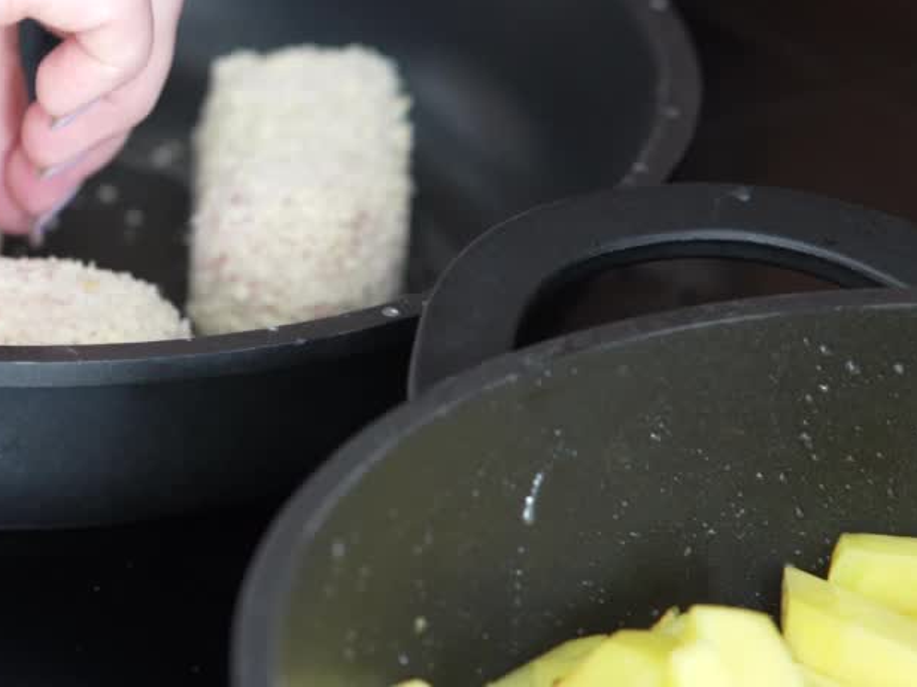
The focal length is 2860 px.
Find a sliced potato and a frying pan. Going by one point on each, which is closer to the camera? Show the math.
Sliced potato: at (553, 665), depth ≈ 51.5 cm
Frying pan: at (29, 416), depth ≈ 57.2 cm
Comparison: 51.5 < 57.2
Closer: sliced potato
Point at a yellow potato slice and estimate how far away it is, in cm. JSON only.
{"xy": [738, 644], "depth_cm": 49.4}
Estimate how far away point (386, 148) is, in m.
0.738
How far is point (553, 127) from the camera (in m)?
0.771
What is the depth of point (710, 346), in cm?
50.1
